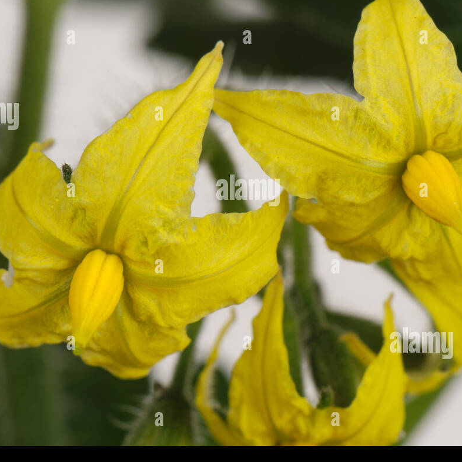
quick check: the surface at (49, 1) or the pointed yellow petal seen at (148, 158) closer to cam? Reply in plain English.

Of the two, the surface at (49, 1) and the pointed yellow petal seen at (148, 158), the one nearest the camera is the pointed yellow petal seen at (148, 158).

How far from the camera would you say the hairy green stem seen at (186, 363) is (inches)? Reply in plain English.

The distance from the camera to the hairy green stem seen at (186, 363) is 3.5 in.

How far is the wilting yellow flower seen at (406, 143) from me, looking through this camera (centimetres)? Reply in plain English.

The distance between the lens and the wilting yellow flower seen at (406, 143) is 8.0 cm.

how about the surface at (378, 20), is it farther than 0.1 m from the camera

No.

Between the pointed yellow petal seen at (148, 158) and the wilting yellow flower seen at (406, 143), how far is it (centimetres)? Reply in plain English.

The direct distance between the wilting yellow flower seen at (406, 143) and the pointed yellow petal seen at (148, 158) works out to 1.7 cm.

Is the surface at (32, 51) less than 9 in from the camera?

Yes.

